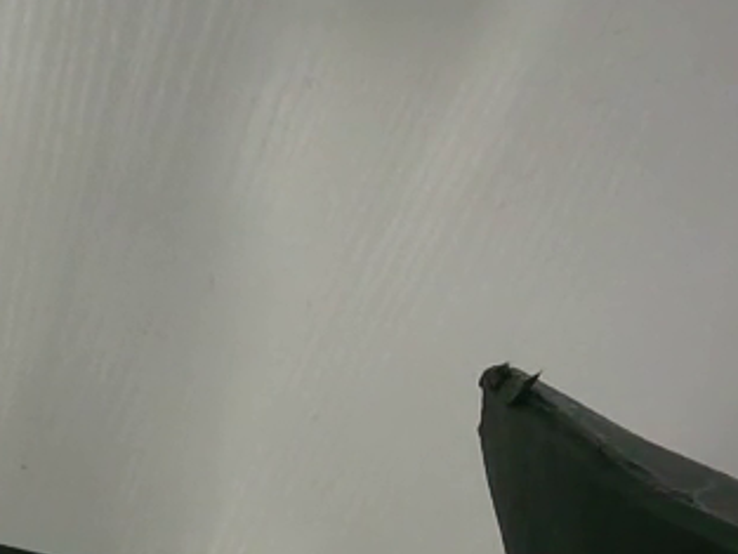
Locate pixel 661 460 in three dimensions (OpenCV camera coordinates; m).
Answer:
(0.032, 0.020, 0.108)

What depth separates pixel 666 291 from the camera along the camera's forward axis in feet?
0.998

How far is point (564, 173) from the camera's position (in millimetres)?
278

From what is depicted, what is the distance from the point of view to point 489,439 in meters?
0.149

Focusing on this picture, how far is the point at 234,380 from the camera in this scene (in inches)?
12.00

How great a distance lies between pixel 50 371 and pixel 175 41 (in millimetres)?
121

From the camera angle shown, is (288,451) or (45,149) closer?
(45,149)

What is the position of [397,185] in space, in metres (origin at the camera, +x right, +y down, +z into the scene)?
(0.007, -0.027, 0.274)

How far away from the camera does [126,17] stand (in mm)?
238

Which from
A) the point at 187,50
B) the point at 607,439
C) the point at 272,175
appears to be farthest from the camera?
the point at 272,175

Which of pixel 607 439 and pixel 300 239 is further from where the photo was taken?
pixel 300 239

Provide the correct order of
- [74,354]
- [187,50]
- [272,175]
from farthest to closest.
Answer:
1. [74,354]
2. [272,175]
3. [187,50]

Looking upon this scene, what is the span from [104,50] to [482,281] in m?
0.134

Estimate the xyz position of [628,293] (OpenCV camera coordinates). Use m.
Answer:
(0.080, 0.005, 0.303)

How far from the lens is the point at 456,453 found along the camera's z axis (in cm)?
33.2

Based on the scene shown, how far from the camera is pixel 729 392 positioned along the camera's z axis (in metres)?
0.329

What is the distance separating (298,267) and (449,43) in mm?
80

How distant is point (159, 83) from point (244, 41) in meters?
0.026

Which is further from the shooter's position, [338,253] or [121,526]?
[121,526]

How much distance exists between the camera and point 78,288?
0.917 ft

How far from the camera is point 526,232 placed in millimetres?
287

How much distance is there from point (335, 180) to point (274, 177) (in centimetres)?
1.8
